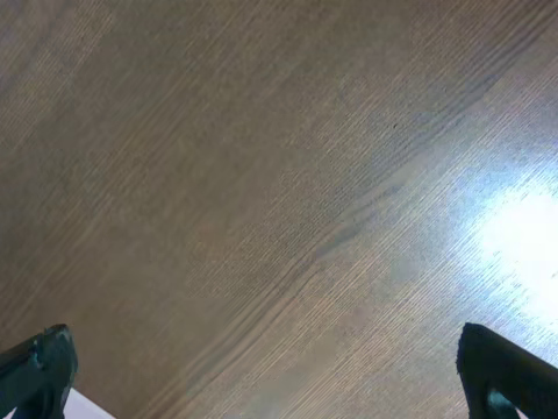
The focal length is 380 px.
Q1. What distance is pixel <202, 58> from the camera at?
A1. 31.6 centimetres

Q2. What's the camera's distance to pixel <128, 253>?
A2. 33.2 centimetres

Q3. Camera distance of pixel <260, 376>?
A3. 34.5 centimetres

Q4. Give me the depth of pixel <343, 212>.
A4. 33.0 centimetres

Q5. Pixel <169, 256> — depth?
A5. 33.3 centimetres

Q6. Say the depth of pixel <452, 231>.
A6. 33.2 centimetres

